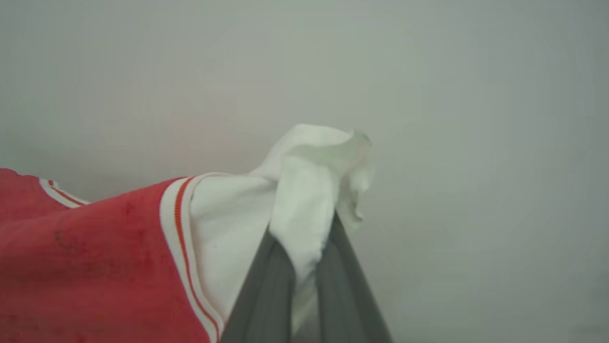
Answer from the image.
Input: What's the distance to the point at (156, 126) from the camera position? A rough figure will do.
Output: 26 cm
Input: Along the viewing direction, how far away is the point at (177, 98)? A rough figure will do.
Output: 25 cm
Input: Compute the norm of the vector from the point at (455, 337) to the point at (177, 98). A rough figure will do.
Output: 49 cm
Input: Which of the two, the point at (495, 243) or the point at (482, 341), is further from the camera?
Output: the point at (482, 341)
